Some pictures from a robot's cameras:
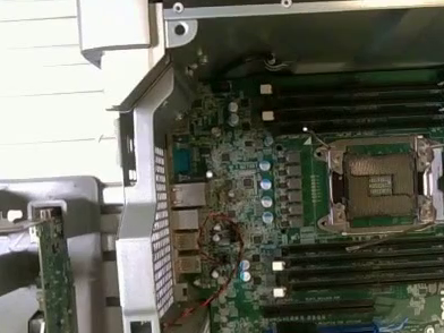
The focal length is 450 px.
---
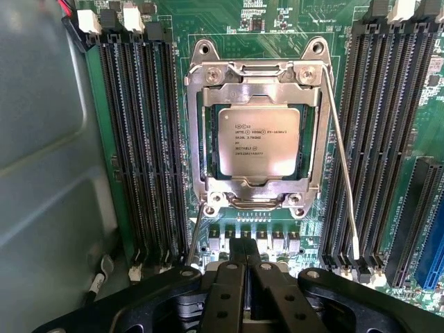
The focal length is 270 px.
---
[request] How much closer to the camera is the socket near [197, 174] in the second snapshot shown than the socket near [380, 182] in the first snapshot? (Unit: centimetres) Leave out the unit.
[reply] 18.5
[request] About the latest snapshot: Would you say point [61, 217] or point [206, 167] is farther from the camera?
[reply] point [206, 167]
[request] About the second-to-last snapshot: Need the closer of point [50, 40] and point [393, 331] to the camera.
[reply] point [393, 331]
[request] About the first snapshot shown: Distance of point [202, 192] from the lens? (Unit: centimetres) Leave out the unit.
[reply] 33.4
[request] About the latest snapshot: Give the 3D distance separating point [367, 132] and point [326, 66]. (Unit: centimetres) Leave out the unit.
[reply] 4.2
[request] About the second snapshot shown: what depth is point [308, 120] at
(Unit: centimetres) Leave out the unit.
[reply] 14.6
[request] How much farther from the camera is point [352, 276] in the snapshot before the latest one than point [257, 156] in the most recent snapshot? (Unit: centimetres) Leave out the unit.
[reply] 19.5
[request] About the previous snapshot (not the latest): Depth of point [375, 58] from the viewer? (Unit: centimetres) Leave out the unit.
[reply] 33.0
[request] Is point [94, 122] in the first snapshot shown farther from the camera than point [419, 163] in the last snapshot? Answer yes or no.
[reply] Yes
